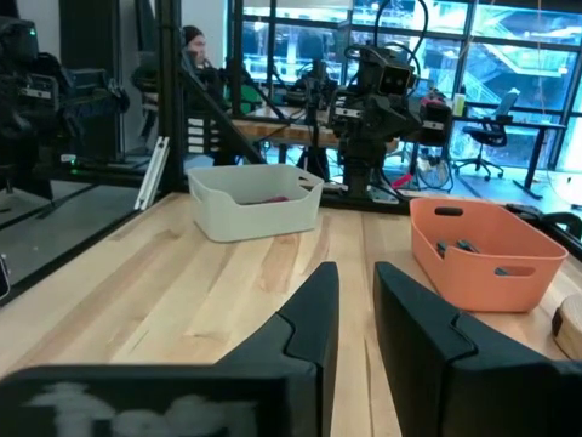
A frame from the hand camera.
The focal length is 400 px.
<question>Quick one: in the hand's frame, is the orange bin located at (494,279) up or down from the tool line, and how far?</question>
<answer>162 millimeters down</answer>
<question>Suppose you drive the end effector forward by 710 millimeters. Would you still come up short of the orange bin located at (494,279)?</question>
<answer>no</answer>
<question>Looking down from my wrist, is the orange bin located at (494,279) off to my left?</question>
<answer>no</answer>
